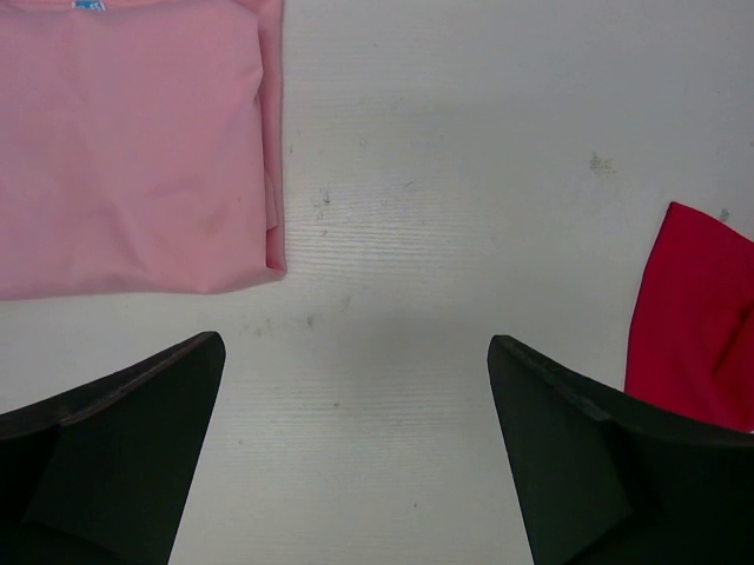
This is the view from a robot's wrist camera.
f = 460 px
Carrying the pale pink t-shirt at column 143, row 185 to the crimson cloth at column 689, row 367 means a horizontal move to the right in the frame.
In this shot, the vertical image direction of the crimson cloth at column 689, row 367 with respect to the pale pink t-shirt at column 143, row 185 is down.
